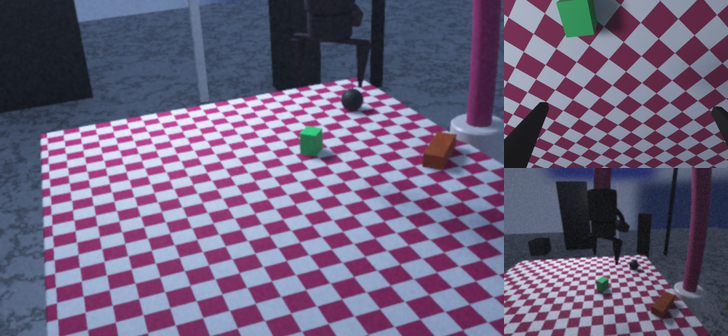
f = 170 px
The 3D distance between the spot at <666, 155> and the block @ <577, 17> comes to 315mm.
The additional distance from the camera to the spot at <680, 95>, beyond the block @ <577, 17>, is 102mm.
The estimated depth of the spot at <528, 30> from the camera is 208mm.
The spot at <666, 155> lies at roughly 356mm from the camera.
